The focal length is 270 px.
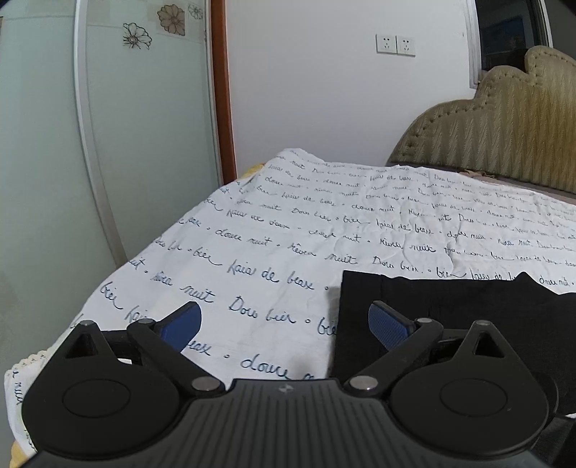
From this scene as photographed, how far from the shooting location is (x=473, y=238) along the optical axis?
417 millimetres

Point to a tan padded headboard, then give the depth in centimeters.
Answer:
(504, 136), 85.2 centimeters

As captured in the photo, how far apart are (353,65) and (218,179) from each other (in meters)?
0.81

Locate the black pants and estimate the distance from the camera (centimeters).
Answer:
(449,309), 26.9 centimeters

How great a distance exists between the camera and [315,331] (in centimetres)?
26.9

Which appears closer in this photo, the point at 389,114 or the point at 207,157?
the point at 389,114

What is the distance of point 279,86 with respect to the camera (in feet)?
3.44

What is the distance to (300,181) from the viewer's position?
2.178 ft

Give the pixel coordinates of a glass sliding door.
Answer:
(107,143)

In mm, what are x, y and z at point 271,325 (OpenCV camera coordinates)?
(-15, 90, 275)

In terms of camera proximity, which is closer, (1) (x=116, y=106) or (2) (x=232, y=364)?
(2) (x=232, y=364)

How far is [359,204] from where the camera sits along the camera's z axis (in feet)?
1.78

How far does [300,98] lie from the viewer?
1056mm

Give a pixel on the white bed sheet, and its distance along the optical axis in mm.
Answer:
(288, 230), 445 mm

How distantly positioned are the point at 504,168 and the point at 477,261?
0.98 metres

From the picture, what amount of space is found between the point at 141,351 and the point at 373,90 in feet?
3.92

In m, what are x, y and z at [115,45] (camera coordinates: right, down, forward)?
(-0.456, -0.523, 0.473)

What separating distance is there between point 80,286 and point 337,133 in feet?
3.59

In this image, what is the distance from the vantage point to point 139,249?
71.9cm

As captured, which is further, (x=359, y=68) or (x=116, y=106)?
(x=359, y=68)

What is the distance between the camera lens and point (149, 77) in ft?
2.15
